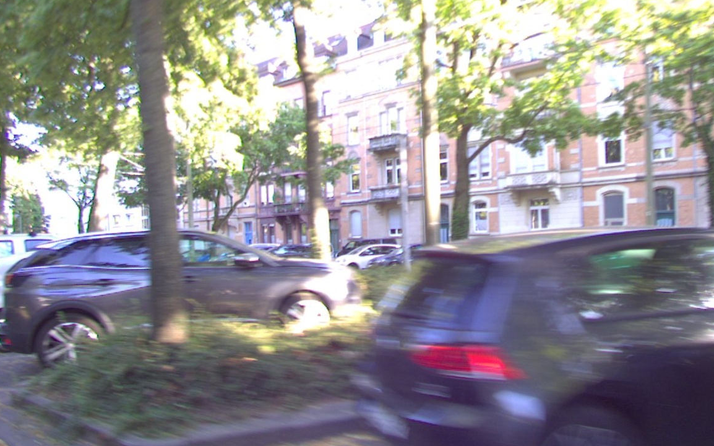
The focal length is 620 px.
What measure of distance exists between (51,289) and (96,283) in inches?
18.3

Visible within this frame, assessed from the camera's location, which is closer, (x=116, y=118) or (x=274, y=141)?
(x=116, y=118)

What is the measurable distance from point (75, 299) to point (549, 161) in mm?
33292

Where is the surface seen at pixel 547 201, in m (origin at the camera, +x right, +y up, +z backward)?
(12.27, 1.32, -38.79)

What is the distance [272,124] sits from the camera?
37.4m

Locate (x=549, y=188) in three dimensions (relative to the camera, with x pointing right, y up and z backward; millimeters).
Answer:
(11746, 2077, -36767)

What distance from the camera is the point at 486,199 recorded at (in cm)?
4139

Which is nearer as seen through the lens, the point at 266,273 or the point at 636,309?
the point at 636,309

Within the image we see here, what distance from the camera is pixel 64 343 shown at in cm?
739

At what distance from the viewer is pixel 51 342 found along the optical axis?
7365 mm

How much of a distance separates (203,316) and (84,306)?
2.45m

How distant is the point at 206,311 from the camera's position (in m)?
6.63

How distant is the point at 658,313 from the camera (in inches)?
117

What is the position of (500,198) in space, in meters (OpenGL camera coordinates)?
(9.63, 1.56, -40.48)

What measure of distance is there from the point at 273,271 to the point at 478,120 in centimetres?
2047

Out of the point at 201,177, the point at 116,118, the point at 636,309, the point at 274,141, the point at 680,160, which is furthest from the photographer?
the point at 274,141

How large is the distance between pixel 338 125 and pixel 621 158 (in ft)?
79.6

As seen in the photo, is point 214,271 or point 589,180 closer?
point 214,271

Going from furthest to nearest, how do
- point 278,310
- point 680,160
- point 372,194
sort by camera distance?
1. point 372,194
2. point 680,160
3. point 278,310

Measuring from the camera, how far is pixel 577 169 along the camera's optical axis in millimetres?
36499

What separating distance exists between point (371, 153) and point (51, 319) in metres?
41.0

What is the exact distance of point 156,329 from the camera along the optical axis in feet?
21.1

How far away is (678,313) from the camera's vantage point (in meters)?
2.98
